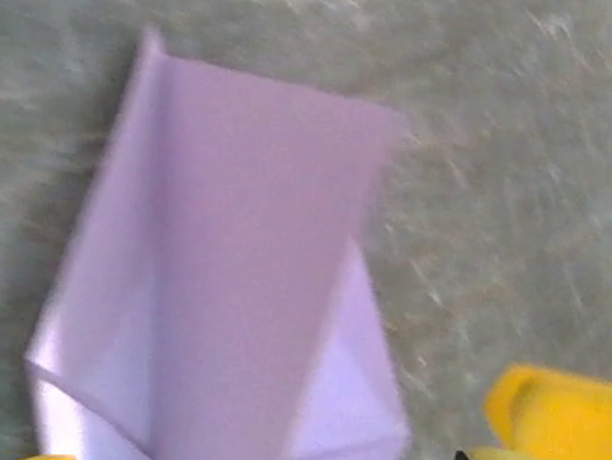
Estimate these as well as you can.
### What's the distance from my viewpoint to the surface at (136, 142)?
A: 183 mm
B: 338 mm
A

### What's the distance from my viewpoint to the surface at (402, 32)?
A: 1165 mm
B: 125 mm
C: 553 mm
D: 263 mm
D

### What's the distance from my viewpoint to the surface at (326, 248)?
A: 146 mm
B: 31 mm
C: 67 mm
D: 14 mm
A

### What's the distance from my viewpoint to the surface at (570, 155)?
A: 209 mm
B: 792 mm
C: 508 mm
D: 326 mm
D

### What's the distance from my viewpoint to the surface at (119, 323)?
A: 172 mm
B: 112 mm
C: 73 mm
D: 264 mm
A

